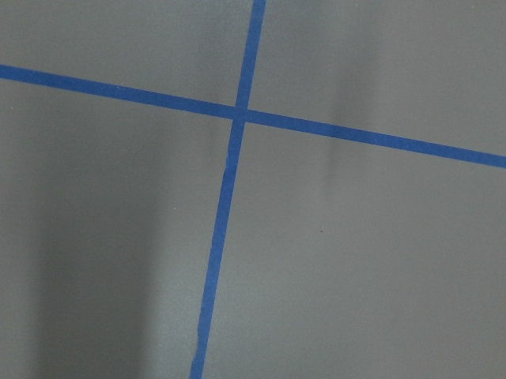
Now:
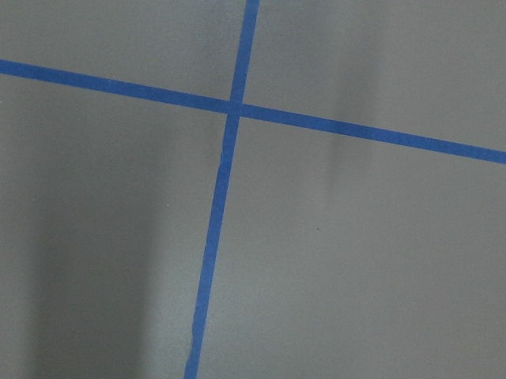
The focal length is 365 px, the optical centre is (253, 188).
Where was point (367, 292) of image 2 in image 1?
[369, 293]
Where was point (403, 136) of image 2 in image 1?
[404, 141]
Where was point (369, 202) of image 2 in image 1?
[371, 205]
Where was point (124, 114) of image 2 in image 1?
[132, 120]
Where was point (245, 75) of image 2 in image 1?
[250, 81]
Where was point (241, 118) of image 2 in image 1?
[246, 124]
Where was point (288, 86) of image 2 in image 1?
[292, 92]
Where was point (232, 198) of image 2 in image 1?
[237, 201]
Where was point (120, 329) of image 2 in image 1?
[127, 330]
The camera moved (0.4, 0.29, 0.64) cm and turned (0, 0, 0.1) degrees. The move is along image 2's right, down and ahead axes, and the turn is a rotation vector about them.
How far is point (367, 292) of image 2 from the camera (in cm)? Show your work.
Same point in image 1: (369, 293)
Lens distortion: small
Corrected for the turn = (369, 293) rotated by (0, 0, -0.1) degrees = (369, 293)
Shift in x = 369 - 367 = 2 px, too small to triangulate
Depth ≈ 30.9 cm
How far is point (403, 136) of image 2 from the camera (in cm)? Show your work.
Same point in image 1: (404, 141)
Lens distortion: small
Corrected for the turn = (404, 141) rotated by (0, 0, -0.1) degrees = (404, 141)
Shift in y = 141 - 136 = 5 px, too small to triangulate
Depth ≈ 30.2 cm
